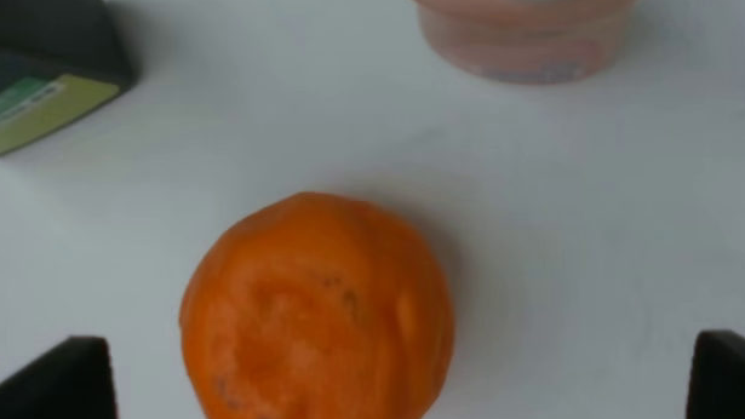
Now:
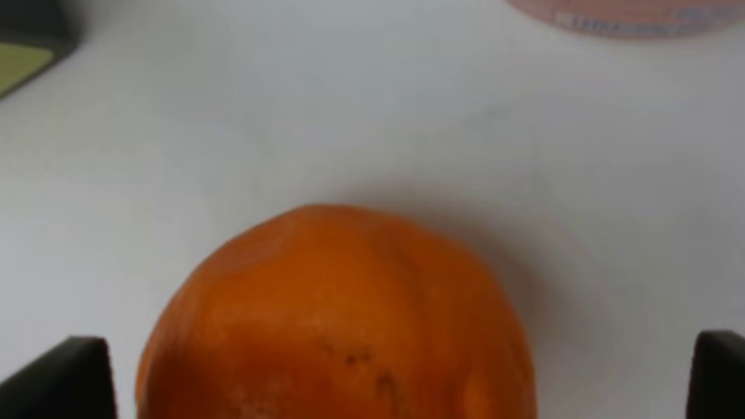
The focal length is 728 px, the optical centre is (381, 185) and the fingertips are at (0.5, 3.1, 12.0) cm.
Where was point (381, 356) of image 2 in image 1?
[347, 280]
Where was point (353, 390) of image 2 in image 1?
[328, 302]
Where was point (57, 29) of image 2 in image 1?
[122, 70]
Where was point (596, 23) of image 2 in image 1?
[497, 74]
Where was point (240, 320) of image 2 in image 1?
[255, 261]
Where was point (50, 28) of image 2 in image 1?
[117, 69]
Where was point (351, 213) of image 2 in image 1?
[332, 197]
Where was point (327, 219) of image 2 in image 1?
[315, 199]
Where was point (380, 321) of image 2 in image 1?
[348, 259]
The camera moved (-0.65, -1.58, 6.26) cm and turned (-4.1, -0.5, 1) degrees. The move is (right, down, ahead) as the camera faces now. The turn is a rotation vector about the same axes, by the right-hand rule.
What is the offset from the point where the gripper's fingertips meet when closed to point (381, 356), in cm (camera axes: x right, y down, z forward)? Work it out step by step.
Match in image 1: (347, 280)
Lens distortion: small
Without the rotation = (347, 280) rotated by (4.1, 0.5, -1) degrees = (355, 228)
Disparity in y = 228 − 356 = -128 px
Pixels from centre = 228 − 185 = 43 px
Depth = (focal length × move down − pixels from centre × move ahead) / disparity = (728 × (-1.58) − 43 × 6.26) / (-128) = (-1150.24 − 269.18) / (-128) = -1419.42 / (-128) = 11.1 cm
Right of the camera = (x − centre x) × depth / focal length = (381 − 381) × 11.1 / 728 = 0.0 cm
Down from the camera = (y − centre y) × depth / focal length = (356 − 185) × 11.1 / 728 = 2.6 cm
Offset = (right, down, depth) − fingertips = (0.0, 2.6, 11.1) − (0.5, 3.1, 12.0) = (-0.5, -0.5, -0.9) cm
Between the fingers? yes
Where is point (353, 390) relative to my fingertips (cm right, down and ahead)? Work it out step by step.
Match in image 1: (328, 302)
Lens distortion: small
Without the rotation = (328, 302) rotated by (4.1, 0.5, -1) degrees = (336, 250)
Disparity in y = 250 − 390 = -140 px
Pixels from centre = 250 − 185 = 65 px
Depth = (focal length × move down − pixels from centre × move ahead) / disparity = (728 × (-1.58) − 65 × 6.26) / (-140) = (-1150.24 − 406.9) / (-140) = -1557.14 / (-140) = 11.1 cm
Right of the camera = (x − centre x) × depth / focal length = (353 − 381) × 11.1 / 728 = -0.4 cm
Down from the camera = (y − centre y) × depth / focal length = (390 − 185) × 11.1 / 728 = 3.1 cm
Offset = (right, down, depth) − fingertips = (-0.4, 3.1, 11.1) − (0.5, 3.1, 12.0) = (-0.9, 0.0, -0.9) cm
Between the fingers? yes
